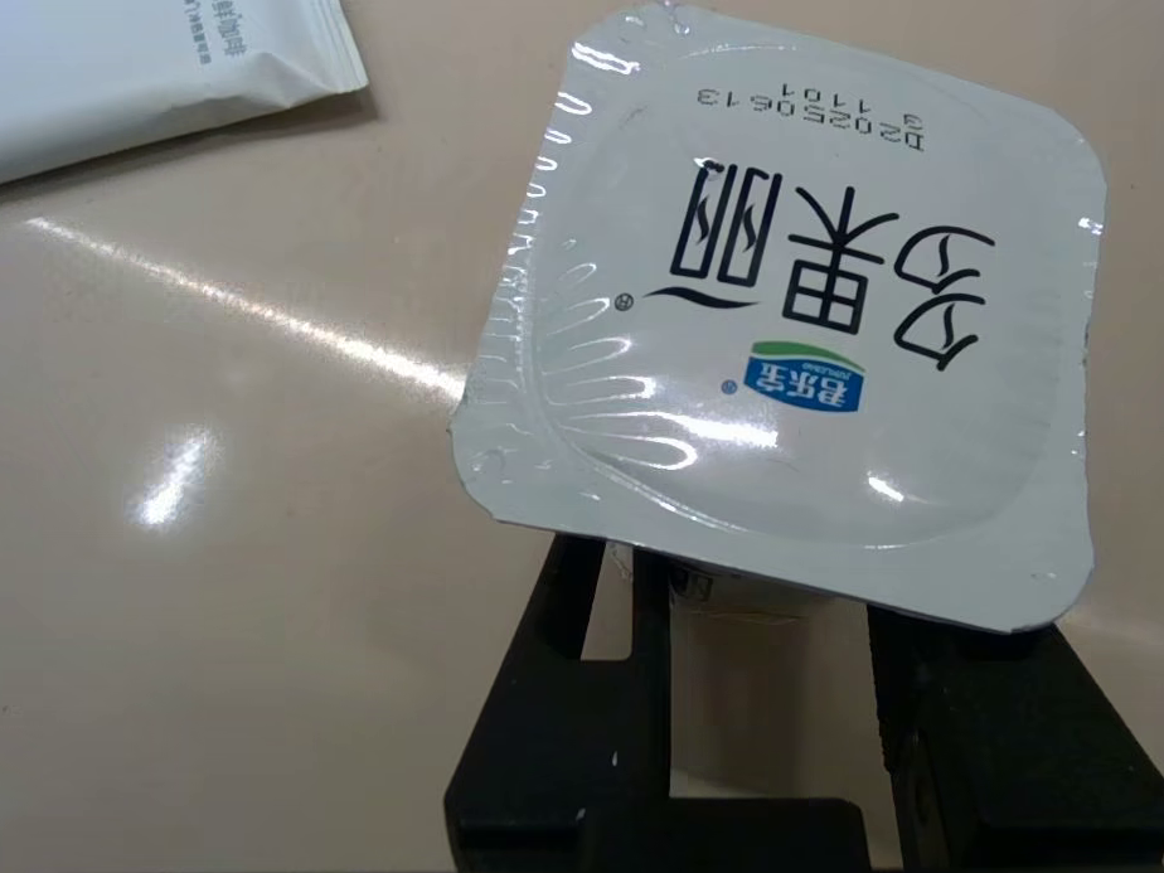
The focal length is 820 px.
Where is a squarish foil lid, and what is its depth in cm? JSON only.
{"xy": [814, 326], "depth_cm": 8.4}
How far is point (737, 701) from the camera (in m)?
0.135
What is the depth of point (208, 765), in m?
0.127
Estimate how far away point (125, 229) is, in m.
0.154
